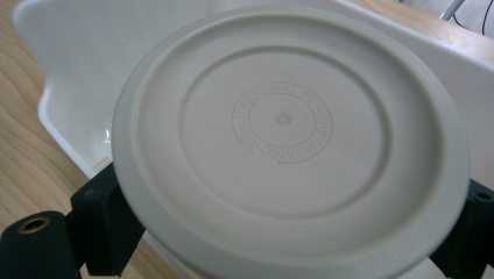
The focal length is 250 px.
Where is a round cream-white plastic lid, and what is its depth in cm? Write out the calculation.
Location: (290, 152)
Edge pixels: (113, 142), (465, 142)
Span in pixels = 465 - 113 = 352 px
Real span: about 9.5 cm
Distance = focal length * real span / span in pixels = 250 * 9.5 / 352 = 6.7 cm
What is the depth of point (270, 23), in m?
0.089
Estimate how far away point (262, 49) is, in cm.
8.9
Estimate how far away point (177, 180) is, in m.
0.066
